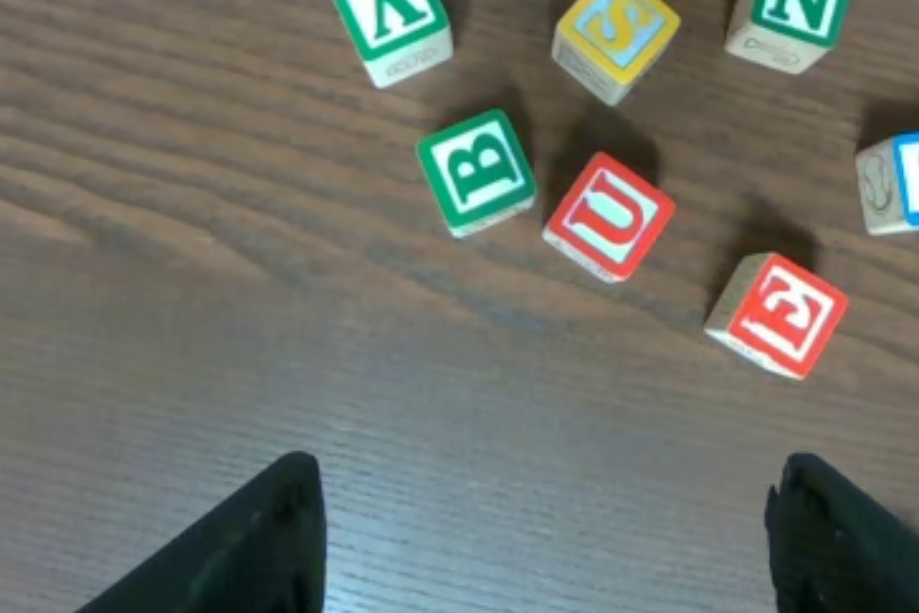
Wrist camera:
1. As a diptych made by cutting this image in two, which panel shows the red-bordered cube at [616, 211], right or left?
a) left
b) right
b
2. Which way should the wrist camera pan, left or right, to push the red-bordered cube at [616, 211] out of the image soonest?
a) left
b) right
a
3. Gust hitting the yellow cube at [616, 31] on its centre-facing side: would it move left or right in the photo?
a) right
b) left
a
